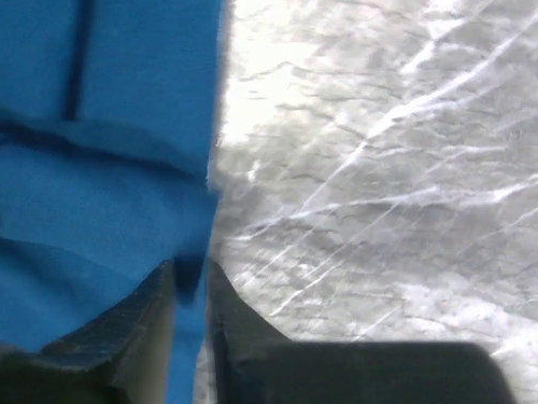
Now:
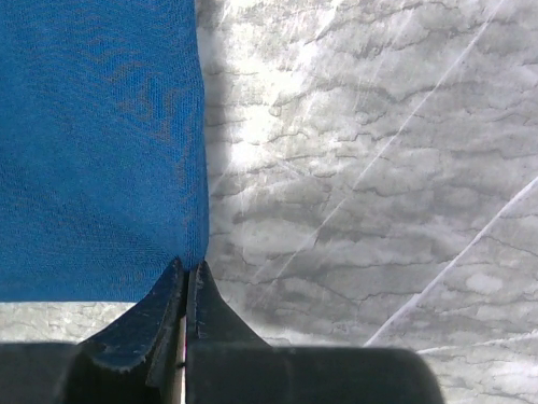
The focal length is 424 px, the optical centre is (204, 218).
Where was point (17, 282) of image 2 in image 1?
hidden
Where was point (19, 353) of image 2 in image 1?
on the gripper
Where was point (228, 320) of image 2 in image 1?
on the gripper
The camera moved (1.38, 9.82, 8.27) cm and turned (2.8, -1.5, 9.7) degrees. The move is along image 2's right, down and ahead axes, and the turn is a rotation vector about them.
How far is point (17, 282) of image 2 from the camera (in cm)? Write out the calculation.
In image 1: hidden, so can't triangulate
Depth ≈ 16.6 cm
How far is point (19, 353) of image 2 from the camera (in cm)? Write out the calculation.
In image 1: it moves with the camera, so can't triangulate
Depth ≈ 3.3 cm
